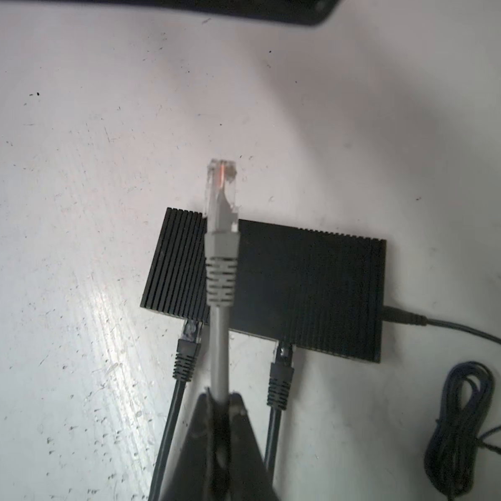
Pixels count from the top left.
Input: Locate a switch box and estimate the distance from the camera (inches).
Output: 297,282, 6.5 in
